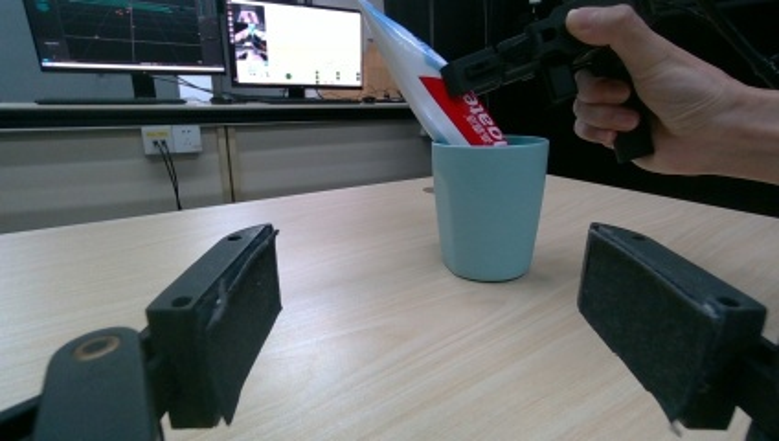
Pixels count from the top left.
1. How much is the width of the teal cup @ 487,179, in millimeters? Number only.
74
